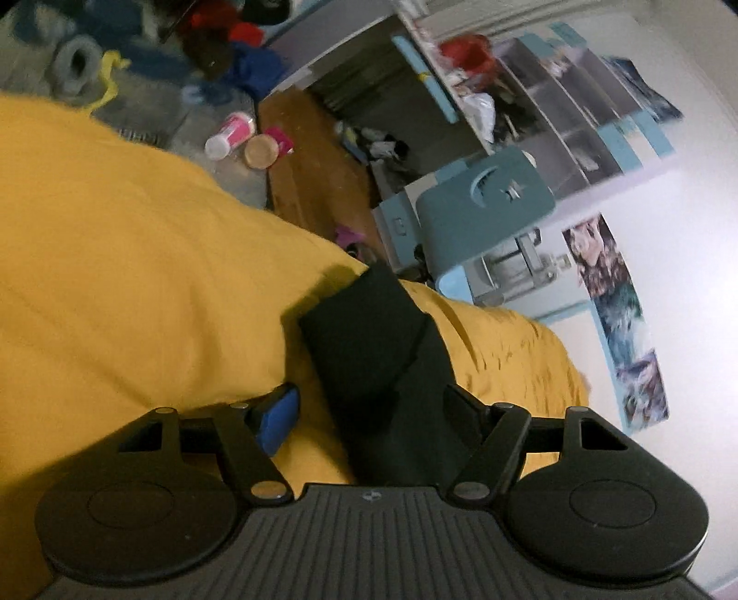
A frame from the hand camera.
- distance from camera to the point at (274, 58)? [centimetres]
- 136 centimetres
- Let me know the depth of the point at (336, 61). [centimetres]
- 165 centimetres
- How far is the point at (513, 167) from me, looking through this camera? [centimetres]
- 96 centimetres
